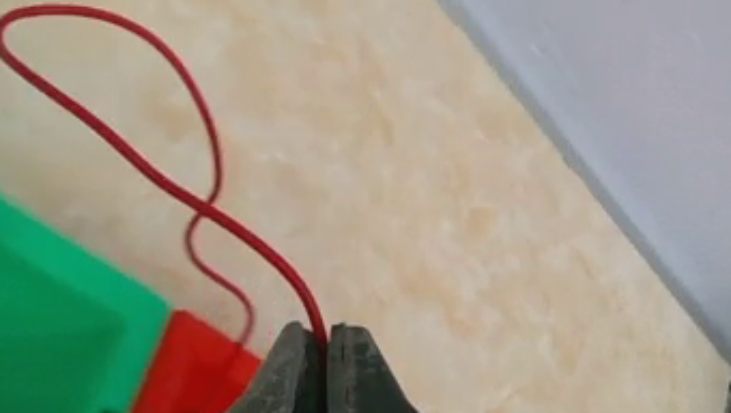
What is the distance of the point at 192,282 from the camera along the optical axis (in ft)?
1.117

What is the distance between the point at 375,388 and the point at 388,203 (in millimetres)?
312

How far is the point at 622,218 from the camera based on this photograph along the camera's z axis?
1.911 ft

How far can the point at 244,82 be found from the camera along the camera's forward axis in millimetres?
372

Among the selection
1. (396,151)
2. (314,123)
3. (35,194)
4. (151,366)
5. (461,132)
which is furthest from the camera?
(461,132)

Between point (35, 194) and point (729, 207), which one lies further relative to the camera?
point (729, 207)

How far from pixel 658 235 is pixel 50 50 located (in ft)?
1.378

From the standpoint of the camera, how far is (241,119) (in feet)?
1.207

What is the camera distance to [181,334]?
241mm

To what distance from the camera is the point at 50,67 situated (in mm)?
312

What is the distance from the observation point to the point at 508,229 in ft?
1.591

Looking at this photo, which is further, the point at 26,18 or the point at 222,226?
the point at 222,226

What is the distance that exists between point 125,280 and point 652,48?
0.348m

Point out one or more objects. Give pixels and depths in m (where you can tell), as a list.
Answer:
- thin red cable (115, 136)
- red bin (185, 390): 0.240 m

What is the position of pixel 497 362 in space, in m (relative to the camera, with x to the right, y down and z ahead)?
(0.066, 0.078, 0.464)

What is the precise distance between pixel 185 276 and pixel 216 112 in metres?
0.065

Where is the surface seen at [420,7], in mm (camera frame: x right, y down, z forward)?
(27, -98, 458)

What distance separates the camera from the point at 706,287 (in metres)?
0.641
